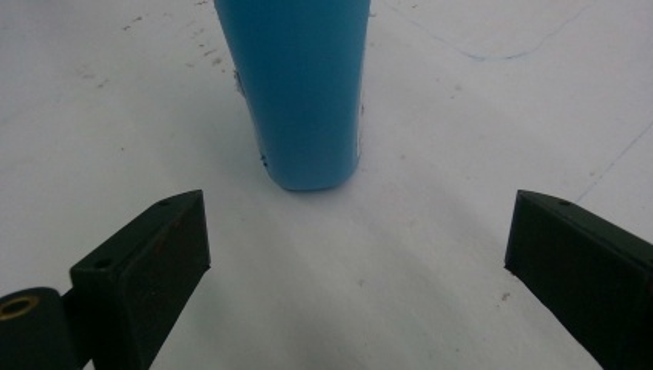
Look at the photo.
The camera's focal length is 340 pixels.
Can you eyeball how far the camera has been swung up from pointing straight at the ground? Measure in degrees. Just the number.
29
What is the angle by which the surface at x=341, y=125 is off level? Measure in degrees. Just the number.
88
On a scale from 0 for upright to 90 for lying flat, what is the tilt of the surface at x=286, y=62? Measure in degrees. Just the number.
8
